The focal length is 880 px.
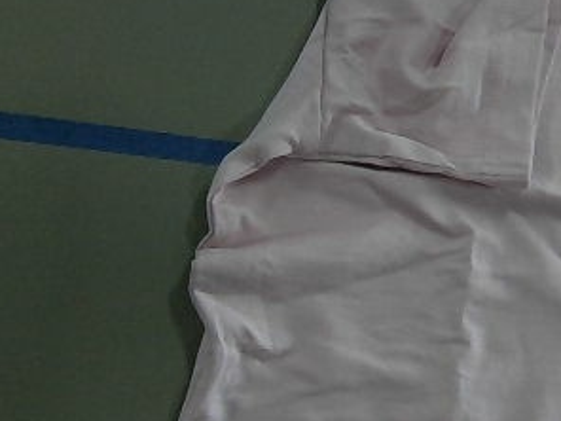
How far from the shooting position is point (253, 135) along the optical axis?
0.331 meters

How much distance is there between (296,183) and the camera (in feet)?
1.087

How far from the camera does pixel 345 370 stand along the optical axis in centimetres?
31.3

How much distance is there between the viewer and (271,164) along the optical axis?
332mm

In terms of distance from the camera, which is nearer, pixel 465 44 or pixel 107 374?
pixel 107 374

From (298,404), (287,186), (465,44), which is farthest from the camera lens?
(465,44)

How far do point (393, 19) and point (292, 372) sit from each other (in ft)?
0.480

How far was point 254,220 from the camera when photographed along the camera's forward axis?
1.068 ft

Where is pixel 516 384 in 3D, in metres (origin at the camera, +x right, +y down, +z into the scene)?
(0.087, 0.064, 0.316)

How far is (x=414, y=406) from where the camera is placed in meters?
0.311

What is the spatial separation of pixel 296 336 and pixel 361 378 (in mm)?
27

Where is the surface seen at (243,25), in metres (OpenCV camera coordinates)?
(-0.014, -0.072, 0.352)

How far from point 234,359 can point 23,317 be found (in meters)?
0.071

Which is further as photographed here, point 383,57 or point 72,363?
point 383,57

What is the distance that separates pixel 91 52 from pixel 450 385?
0.181 meters

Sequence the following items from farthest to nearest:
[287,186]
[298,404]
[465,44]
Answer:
[465,44]
[287,186]
[298,404]

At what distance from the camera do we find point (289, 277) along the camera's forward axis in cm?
32.1

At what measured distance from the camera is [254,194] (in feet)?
1.077

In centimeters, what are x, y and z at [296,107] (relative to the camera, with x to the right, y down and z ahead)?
(0.6, -3.9, 33.6)

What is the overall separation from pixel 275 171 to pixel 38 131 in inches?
3.35

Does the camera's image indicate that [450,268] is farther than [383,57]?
No

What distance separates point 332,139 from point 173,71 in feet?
0.215

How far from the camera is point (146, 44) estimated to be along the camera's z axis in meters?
0.346
